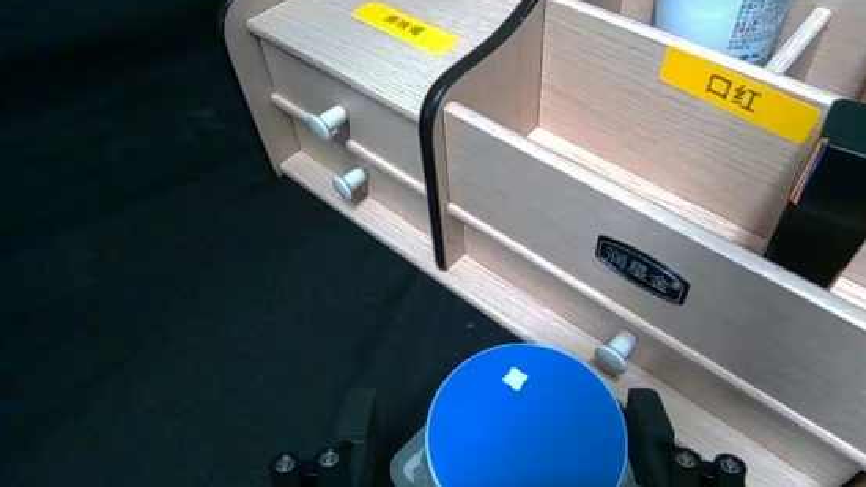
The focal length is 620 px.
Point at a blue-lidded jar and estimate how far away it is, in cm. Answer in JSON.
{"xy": [525, 446], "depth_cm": 16.1}
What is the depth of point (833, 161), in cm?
14.0
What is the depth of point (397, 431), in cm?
22.2
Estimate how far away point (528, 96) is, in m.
0.24
